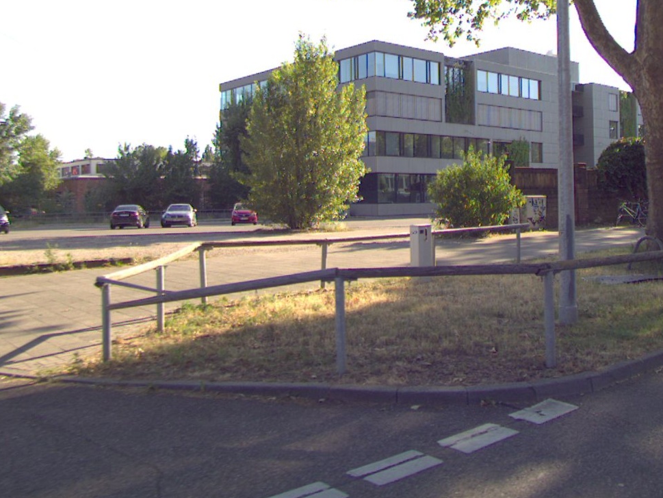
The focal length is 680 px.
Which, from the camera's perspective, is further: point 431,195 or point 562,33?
point 431,195

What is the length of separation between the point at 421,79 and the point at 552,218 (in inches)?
1822

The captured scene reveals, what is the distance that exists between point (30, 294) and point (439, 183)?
13.7 metres

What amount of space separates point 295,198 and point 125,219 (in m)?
13.4

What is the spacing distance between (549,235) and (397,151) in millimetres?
47772

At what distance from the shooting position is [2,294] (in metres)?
11.0

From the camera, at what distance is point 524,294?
8.89 meters

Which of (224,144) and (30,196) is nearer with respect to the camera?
(30,196)

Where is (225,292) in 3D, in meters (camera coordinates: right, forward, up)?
(-1.60, 10.55, -0.61)

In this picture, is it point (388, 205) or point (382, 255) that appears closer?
point (382, 255)

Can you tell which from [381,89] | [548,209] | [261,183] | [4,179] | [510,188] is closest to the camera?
[510,188]

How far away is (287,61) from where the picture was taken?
1382 inches

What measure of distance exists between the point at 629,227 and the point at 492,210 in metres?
5.67

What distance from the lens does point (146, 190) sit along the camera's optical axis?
6193cm

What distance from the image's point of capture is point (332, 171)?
33975mm

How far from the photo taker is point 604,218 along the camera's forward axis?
86.0ft

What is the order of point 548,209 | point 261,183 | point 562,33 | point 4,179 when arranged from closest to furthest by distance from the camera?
point 562,33
point 548,209
point 261,183
point 4,179

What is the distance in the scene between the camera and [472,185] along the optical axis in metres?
21.5

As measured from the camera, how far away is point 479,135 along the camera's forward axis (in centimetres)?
7425

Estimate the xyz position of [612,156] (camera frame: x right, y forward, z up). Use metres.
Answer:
(11.97, 28.08, 3.76)

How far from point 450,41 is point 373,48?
151 ft

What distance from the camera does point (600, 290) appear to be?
898cm

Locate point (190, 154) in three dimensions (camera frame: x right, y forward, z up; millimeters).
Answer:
(-13624, 66365, 8891)
